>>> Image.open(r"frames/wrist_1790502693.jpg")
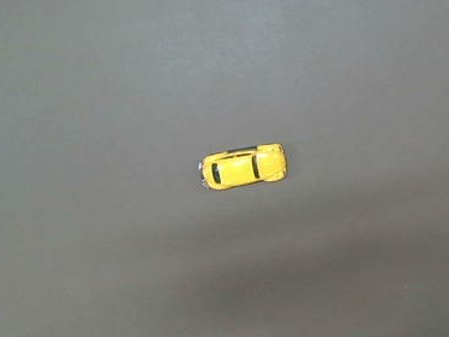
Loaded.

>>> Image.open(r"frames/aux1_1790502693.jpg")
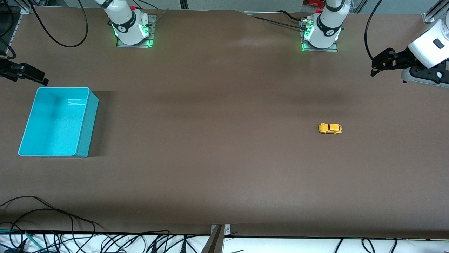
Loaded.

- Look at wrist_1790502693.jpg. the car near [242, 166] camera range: 0.579 m
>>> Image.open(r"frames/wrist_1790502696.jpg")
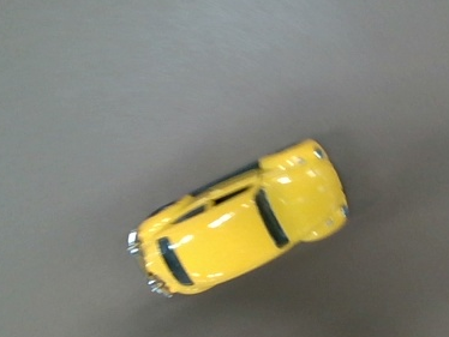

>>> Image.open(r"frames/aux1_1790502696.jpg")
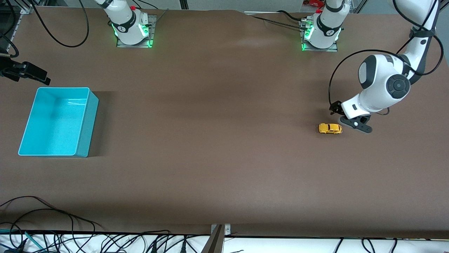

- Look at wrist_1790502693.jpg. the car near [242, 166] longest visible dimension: 0.107 m
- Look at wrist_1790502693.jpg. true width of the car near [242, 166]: 0.044 m
